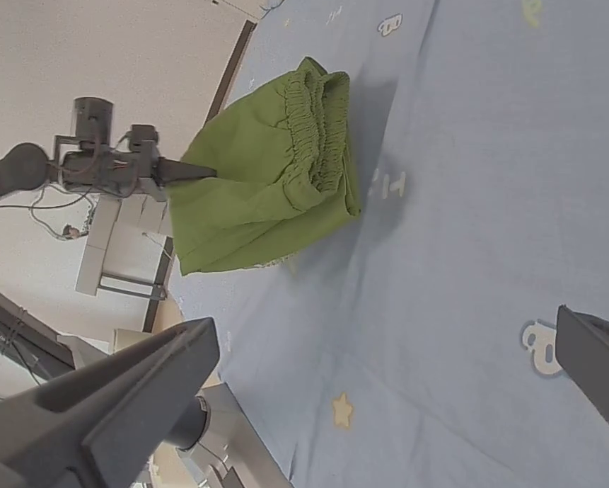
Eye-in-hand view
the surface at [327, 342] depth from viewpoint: 42.3 centimetres
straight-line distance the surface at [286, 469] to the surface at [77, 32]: 324.2 centimetres
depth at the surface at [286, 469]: 44.3 centimetres
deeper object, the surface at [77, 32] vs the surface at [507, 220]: the surface at [77, 32]
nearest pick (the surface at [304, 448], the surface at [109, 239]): the surface at [304, 448]
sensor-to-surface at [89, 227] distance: 301.6 centimetres
